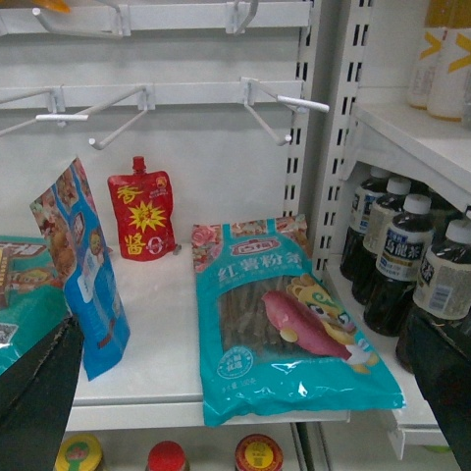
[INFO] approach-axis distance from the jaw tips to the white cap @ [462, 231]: 30.8 cm
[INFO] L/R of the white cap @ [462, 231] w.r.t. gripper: Right
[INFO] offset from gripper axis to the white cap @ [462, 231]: 28.1 cm right / 14.0 cm down
